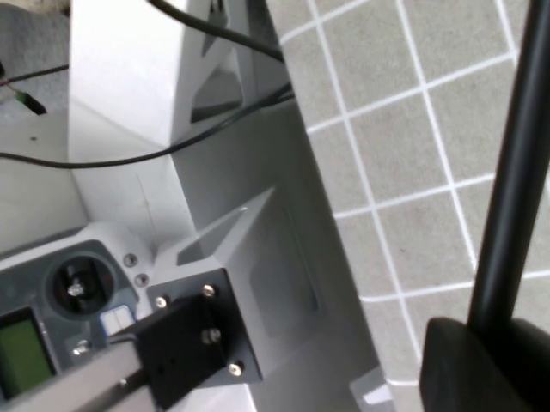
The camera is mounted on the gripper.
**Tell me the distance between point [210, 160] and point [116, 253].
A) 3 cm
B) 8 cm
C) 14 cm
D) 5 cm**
B) 8 cm

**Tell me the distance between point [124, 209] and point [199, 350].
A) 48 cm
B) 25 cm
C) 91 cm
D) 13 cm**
D) 13 cm

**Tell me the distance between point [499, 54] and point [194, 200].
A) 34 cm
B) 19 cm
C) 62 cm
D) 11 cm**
B) 19 cm

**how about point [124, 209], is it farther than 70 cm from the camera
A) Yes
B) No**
B) No

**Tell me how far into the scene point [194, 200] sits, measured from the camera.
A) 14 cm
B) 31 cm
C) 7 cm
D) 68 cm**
B) 31 cm

